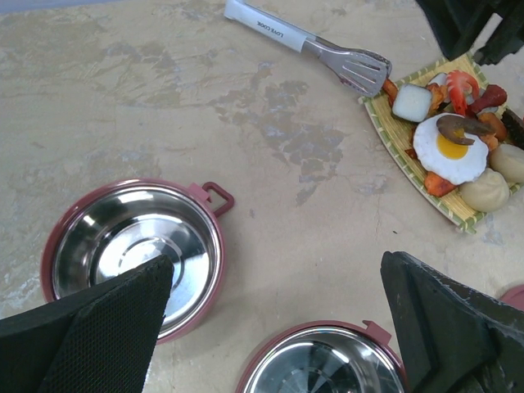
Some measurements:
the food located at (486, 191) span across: 5.1 cm
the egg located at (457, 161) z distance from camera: 41.4 cm
